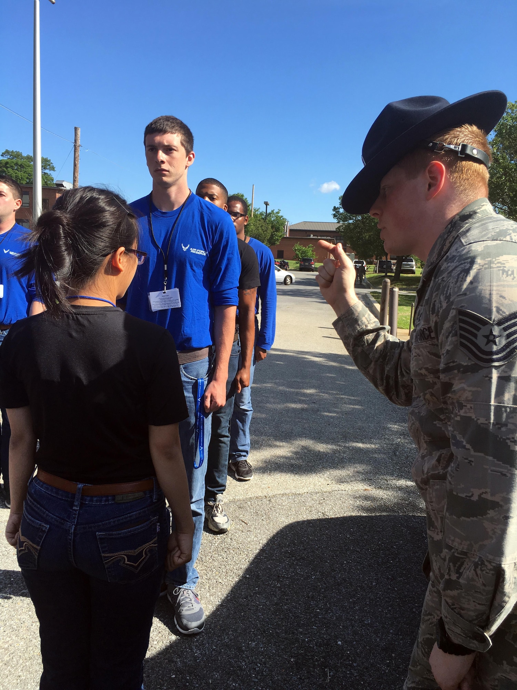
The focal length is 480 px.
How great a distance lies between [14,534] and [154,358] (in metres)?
0.86

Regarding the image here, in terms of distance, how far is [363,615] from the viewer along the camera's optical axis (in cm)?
251

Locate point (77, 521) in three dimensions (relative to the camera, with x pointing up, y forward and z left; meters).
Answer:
(-0.52, 1.42, 0.54)

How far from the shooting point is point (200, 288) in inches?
98.4

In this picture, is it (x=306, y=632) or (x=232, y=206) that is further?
(x=232, y=206)

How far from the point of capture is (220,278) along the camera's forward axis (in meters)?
2.57

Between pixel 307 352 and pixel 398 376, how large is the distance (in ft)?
27.0

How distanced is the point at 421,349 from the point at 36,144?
16.6 meters

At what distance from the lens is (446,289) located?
1136 millimetres

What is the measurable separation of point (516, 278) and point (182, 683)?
6.97 ft

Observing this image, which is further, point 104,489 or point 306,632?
point 306,632

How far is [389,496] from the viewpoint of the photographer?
3820 mm

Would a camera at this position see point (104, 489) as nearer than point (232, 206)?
Yes

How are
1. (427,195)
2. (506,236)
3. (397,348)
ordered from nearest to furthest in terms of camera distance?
(506,236) < (427,195) < (397,348)

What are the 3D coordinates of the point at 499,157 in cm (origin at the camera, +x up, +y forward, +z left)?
(771, 1964, -996)

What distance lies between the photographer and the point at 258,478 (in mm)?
4152

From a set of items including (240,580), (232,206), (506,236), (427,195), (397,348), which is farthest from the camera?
(232,206)

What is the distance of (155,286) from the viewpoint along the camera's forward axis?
2430 mm

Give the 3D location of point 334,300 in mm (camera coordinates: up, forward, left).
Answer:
(168, 1812, -289)

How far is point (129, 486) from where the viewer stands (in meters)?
1.49

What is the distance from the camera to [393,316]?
1086cm

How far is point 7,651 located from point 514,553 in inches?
92.4

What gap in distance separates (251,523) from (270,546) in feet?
1.02
